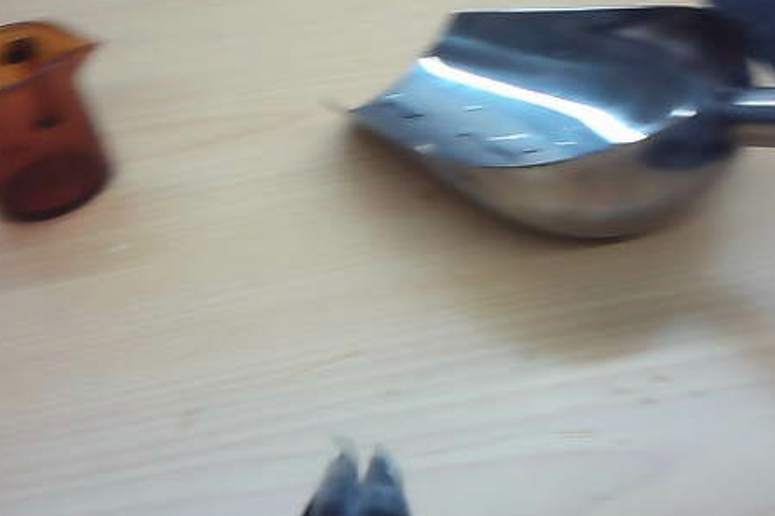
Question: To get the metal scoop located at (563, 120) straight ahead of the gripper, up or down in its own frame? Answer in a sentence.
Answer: The gripper should go down.

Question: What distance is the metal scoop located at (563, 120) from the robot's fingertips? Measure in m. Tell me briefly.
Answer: Approximately 0.235 metres.

